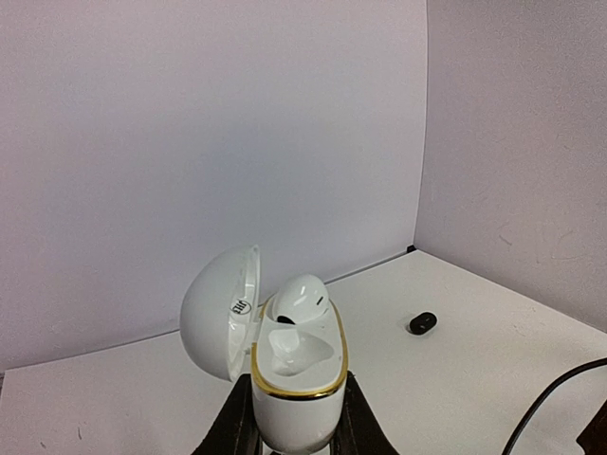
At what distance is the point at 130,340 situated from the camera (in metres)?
0.549

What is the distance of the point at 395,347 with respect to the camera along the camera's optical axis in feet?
1.776

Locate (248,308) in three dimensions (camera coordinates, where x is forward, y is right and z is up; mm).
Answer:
(85, -12, -23)

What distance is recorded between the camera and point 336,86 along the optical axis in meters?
0.659

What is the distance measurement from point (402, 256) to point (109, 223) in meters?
0.769

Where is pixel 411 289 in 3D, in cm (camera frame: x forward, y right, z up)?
(73.4, 28.1, -16.4)

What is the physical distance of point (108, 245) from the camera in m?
0.486

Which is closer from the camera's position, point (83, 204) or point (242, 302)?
point (242, 302)

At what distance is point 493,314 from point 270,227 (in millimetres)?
538

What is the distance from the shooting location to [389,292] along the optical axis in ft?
2.389

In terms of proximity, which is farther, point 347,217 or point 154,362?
point 347,217

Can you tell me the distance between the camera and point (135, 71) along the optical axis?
43.1 cm

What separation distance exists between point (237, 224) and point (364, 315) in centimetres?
32.1

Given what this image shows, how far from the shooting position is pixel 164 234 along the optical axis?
54.0 centimetres

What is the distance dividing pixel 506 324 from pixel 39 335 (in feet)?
3.068

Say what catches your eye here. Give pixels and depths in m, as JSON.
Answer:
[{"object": "white charging case", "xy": [296, 379], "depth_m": 0.065}]

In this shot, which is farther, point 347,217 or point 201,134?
point 347,217

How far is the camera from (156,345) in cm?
53.2
